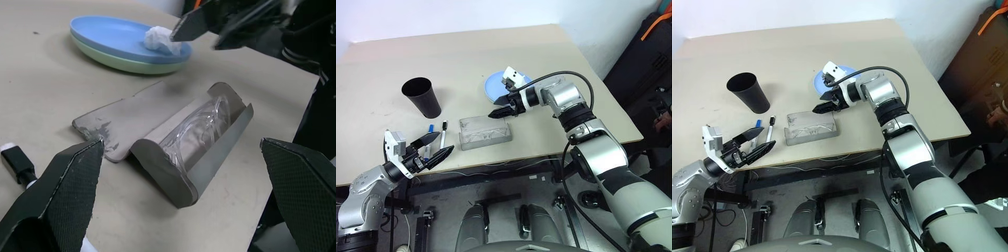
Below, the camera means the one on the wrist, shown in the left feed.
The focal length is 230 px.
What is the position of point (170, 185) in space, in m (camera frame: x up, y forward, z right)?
(-0.040, 0.154, 0.001)

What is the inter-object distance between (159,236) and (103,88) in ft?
0.551

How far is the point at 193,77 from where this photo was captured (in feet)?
1.095

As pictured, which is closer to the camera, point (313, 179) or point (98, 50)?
point (313, 179)

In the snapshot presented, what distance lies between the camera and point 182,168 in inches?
6.14

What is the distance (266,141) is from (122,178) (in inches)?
3.80

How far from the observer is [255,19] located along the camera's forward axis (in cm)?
20.6

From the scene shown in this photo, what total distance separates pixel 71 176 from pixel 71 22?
0.289 metres

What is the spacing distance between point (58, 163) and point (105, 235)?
0.067 metres

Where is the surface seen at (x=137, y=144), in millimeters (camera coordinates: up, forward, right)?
(-14, 166, -22)

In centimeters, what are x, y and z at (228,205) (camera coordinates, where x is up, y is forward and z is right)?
(-5.8, 16.4, 4.4)

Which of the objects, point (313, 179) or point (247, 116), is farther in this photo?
point (247, 116)

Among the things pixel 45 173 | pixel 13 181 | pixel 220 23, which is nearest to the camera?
pixel 45 173

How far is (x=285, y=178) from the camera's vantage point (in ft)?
0.270

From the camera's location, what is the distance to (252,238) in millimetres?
149

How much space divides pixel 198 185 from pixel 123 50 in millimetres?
178

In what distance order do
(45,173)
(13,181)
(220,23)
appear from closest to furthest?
(45,173), (13,181), (220,23)

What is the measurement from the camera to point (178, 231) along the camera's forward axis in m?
0.137

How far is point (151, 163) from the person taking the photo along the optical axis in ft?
0.530

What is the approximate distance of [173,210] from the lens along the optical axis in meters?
0.147

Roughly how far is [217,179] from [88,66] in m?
0.204

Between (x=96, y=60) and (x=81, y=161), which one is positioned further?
(x=96, y=60)

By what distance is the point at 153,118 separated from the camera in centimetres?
22.6
